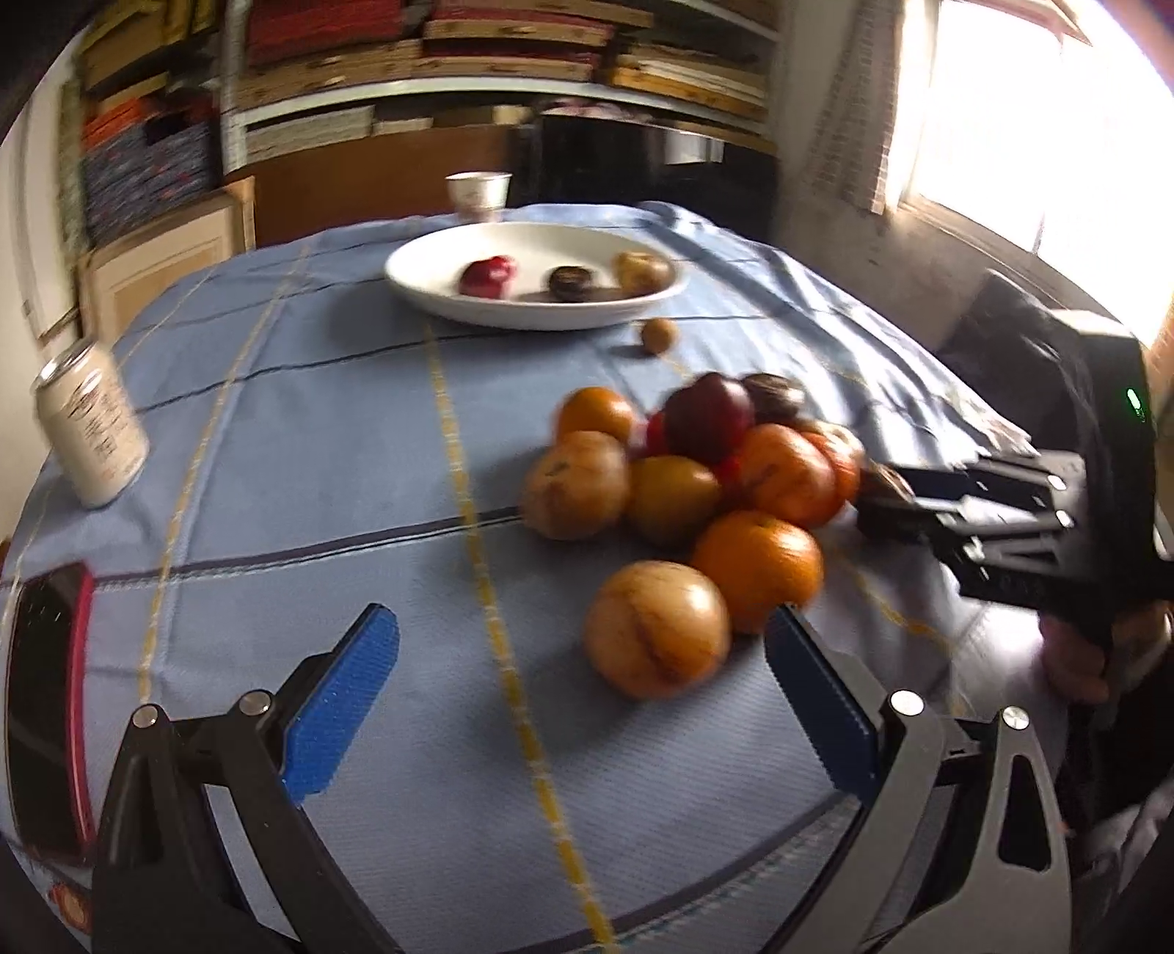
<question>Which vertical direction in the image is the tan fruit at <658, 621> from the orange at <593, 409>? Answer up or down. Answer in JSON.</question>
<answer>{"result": "down"}</answer>
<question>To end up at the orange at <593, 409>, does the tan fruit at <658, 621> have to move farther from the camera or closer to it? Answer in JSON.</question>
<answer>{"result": "farther"}</answer>
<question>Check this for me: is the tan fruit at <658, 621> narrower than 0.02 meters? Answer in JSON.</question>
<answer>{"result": false}</answer>
